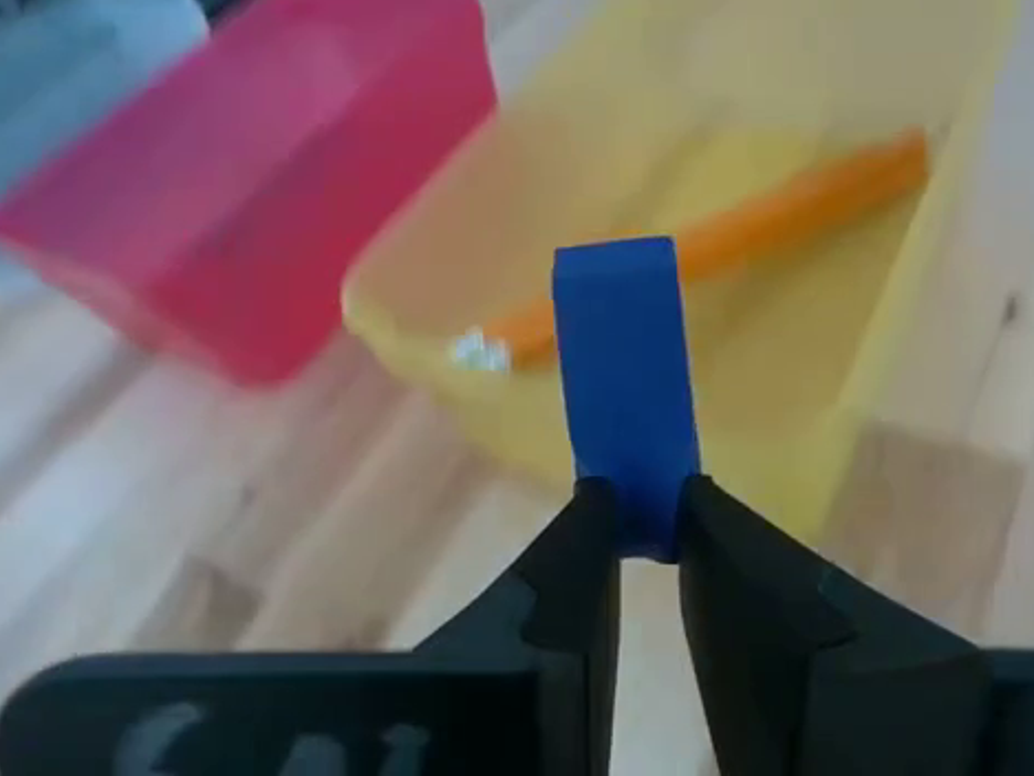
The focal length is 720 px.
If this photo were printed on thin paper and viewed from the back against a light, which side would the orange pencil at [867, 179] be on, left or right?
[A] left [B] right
A
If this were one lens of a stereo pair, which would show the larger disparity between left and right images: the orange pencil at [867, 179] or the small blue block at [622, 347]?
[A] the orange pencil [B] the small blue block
B
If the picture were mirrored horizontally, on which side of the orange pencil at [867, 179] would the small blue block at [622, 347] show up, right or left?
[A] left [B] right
B
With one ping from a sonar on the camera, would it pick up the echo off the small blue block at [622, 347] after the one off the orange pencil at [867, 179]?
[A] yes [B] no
B
